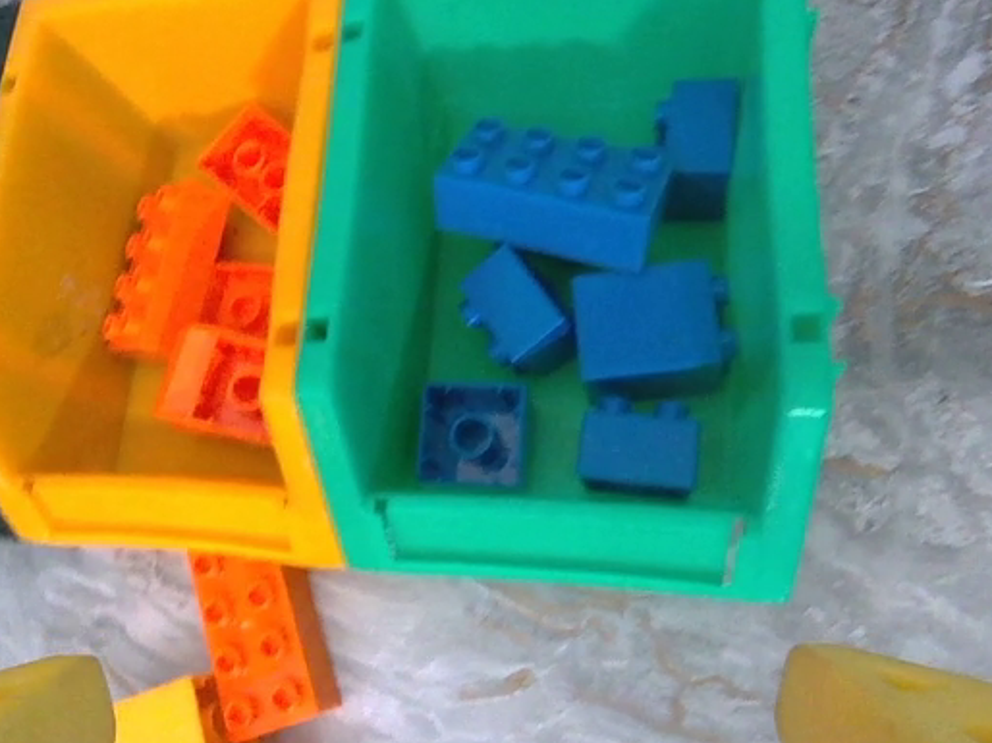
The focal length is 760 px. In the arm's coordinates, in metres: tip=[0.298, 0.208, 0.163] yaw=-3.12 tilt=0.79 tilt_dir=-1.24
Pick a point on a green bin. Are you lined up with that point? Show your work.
Green bin: pixel (398, 228)
Going straight down, the gripper lands at: (589, 655)
Gap right in the image ≈ -0.039 m
Gap up in the image ≈ 0.122 m
Image right, in the arm's axes = (cos(yaw), sin(yaw)) = (cos(-3.12), sin(-3.12)) = (-1.000, -0.022)
Image up, in the arm's axes = (-sin(yaw), cos(yaw)) = (0.022, -1.000)
Move = gap right × image right + gap up × image up = -0.039 × (-1.000, -0.022) + 0.122 × (0.022, -1.000) = (0.042, -0.121) m
Goal = tip + move = (0.298, 0.208) + (0.042, -0.121) = (0.340, 0.087) m
Length of the move = √(0.042² + (-0.121)²) = 0.128 m
Lined up (within 0.02 m)? 0.128 ≥ 0.02, so no
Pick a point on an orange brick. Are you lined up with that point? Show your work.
Orange brick: pixel (265, 643)
Going straight down, the gripper lands at: (589, 655)
Gap right in the image ≈ -0.096 m
Gap up in the image ≈ 0.005 m
Image right, in the arm's axes = (cos(yaw), sin(yaw)) = (cos(-3.12), sin(-3.12)) = (-1.000, -0.022)
Image up, in the arm's axes = (-sin(yaw), cos(yaw)) = (0.022, -1.000)
Move = gap right × image right + gap up × image up = -0.096 × (-1.000, -0.022) + 0.005 × (0.022, -1.000) = (0.096, -0.003) m
Goal = tip + move = (0.298, 0.208) + (0.096, -0.003) = (0.394, 0.205) m
Length of the move = √(0.096² + (-0.003)²) = 0.096 m
Lined up (within 0.02 m)? 0.096 ≥ 0.02, so no
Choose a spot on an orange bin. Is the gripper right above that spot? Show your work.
Orange bin: pixel (49, 383)
Going straight down, the gripper lands at: (589, 655)
Gap right in the image ≈ -0.163 m
Gap up in the image ≈ 0.089 m
Image right, in the arm's axes = (cos(yaw), sin(yaw)) = (cos(-3.12), sin(-3.12)) = (-1.000, -0.022)
Image up, in the arm's axes = (-sin(yaw), cos(yaw)) = (0.022, -1.000)
Move = gap right × image right + gap up × image up = -0.163 × (-1.000, -0.022) + 0.089 × (0.022, -1.000) = (0.165, -0.085) m
Goal = tip + move = (0.298, 0.208) + (0.165, -0.085) = (0.463, 0.123) m
Length of the move = √(0.165² + (-0.085)²) = 0.186 m
Lined up (within 0.02 m)? 0.186 ≥ 0.02, so no
